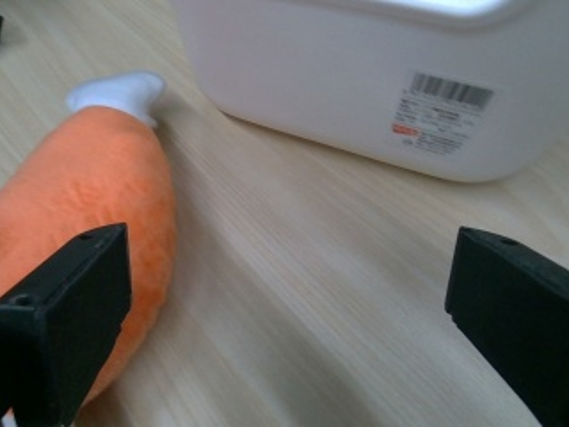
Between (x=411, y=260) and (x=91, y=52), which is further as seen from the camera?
(x=91, y=52)

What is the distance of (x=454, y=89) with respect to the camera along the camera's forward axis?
0.131 metres

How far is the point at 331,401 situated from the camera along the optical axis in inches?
5.70

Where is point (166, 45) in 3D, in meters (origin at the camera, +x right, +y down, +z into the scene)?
(-0.075, -0.107, 0.238)

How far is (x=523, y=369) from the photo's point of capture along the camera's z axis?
76 millimetres

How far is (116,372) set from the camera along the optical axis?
133mm

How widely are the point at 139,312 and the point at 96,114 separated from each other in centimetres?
8.8

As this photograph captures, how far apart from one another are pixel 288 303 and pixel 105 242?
0.317 ft

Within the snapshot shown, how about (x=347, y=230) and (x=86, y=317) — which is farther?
(x=347, y=230)

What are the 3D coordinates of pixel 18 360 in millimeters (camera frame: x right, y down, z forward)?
(-42, 23, 57)

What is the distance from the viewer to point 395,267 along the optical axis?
0.168 meters

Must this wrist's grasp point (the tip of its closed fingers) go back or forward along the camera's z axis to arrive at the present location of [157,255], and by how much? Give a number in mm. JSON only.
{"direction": "forward", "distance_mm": 27}

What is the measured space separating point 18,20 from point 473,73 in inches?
11.74

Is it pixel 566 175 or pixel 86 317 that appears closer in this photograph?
pixel 86 317

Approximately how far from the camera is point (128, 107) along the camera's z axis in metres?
0.173

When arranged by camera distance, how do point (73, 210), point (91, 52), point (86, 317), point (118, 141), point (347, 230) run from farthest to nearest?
1. point (91, 52)
2. point (347, 230)
3. point (118, 141)
4. point (73, 210)
5. point (86, 317)

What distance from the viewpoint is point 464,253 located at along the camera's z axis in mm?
91

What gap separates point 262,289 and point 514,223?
0.371 ft

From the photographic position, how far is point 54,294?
2.36 inches

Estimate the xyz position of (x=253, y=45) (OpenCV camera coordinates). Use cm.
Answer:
(-1.2, -6.4, 14.7)

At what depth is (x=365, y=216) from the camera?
0.588 feet

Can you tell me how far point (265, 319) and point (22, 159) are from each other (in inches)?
6.36

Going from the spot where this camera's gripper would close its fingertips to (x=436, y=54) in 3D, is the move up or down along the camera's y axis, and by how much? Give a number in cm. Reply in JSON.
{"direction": "up", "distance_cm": 5.5}

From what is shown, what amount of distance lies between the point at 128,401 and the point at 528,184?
0.196 metres

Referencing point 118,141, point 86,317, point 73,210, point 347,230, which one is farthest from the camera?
point 347,230

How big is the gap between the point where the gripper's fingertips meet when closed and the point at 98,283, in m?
0.053

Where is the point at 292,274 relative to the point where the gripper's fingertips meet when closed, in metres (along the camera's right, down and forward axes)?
(0.004, 0.020, 0.055)
